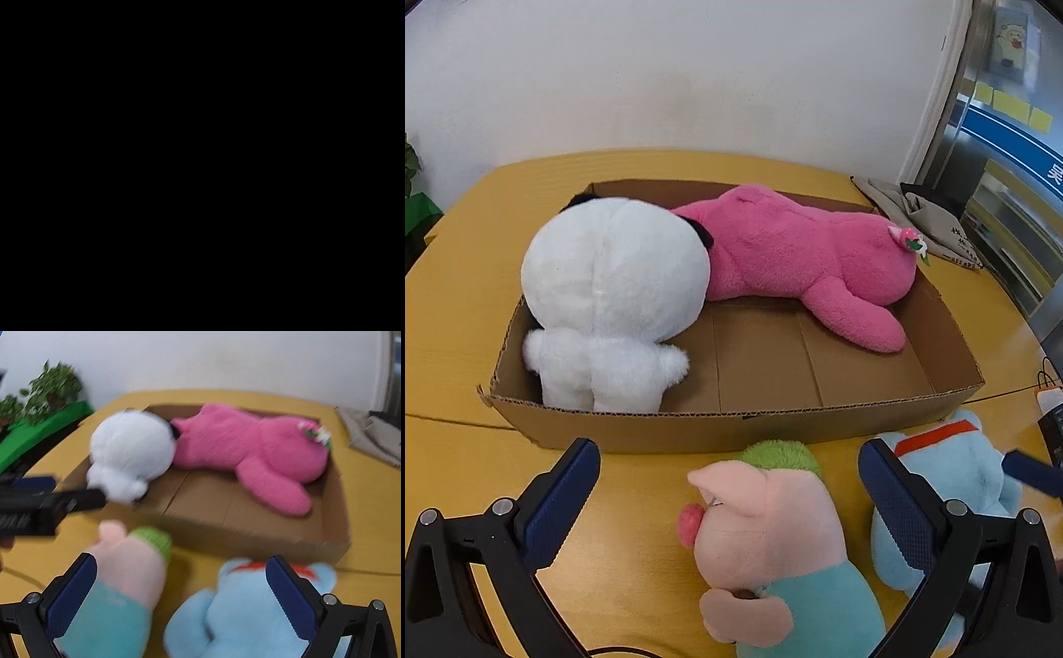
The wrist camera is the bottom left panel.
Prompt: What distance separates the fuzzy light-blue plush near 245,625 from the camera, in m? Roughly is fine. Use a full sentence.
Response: Looking through the camera, the fuzzy light-blue plush near 245,625 is about 0.14 meters away.

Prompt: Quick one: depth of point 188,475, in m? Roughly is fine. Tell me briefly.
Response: Point 188,475 appears at a camera distance of 0.40 meters.

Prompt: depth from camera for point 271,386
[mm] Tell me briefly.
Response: The distance from the camera to point 271,386 is 783 millimeters.

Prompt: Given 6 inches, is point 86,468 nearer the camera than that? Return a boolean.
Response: False

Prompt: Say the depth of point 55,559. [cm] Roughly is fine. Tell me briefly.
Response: Point 55,559 is at a depth of 28 centimeters.

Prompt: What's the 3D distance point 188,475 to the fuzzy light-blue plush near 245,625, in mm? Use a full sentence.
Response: A straight line from point 188,475 to the fuzzy light-blue plush near 245,625 would be 307 millimeters long.

